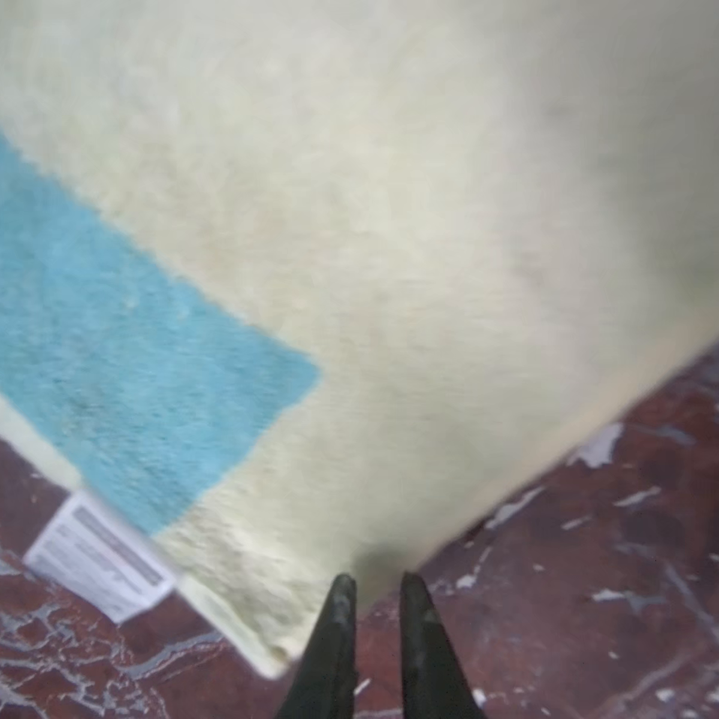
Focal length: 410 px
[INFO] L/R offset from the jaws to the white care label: left by 3.1 inches
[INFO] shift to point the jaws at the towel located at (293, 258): left by 0.6 inches, then up by 2.7 inches
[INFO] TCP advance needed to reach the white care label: 0.7 inches
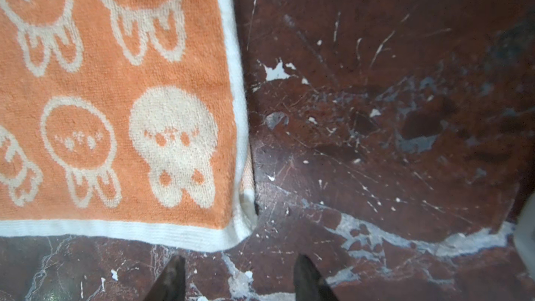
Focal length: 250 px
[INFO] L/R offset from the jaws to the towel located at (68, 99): left by 3.8 inches
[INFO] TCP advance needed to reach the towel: 2.9 inches
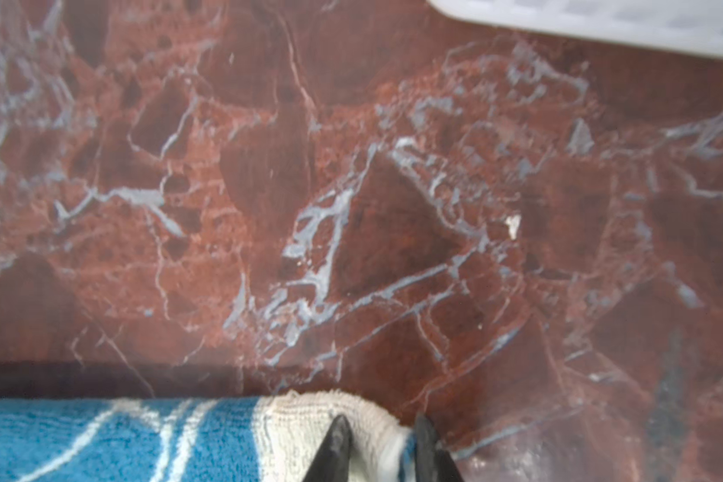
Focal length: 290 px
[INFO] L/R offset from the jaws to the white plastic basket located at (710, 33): right by 3.5 inches
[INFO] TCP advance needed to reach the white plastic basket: 1.3 inches
